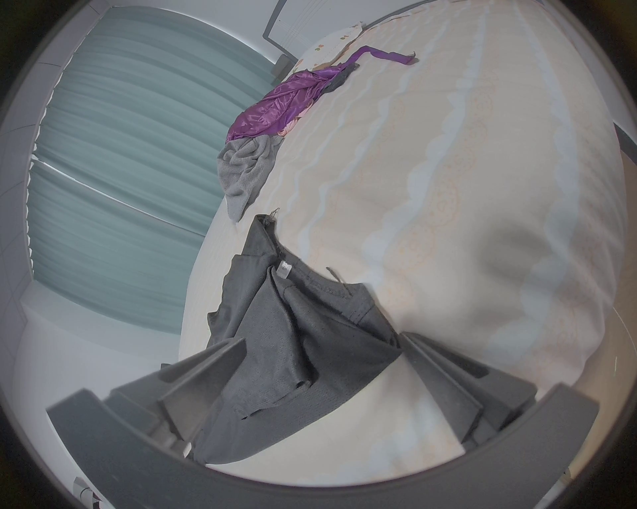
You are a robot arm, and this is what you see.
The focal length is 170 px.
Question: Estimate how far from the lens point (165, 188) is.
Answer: 44.3 inches

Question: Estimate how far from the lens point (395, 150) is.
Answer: 4.4 inches

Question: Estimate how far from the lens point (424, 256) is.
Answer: 3.1 inches

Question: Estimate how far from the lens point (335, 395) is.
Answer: 3.1 inches

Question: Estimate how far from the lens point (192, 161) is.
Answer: 45.0 inches

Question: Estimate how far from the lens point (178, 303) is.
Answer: 66.8 inches

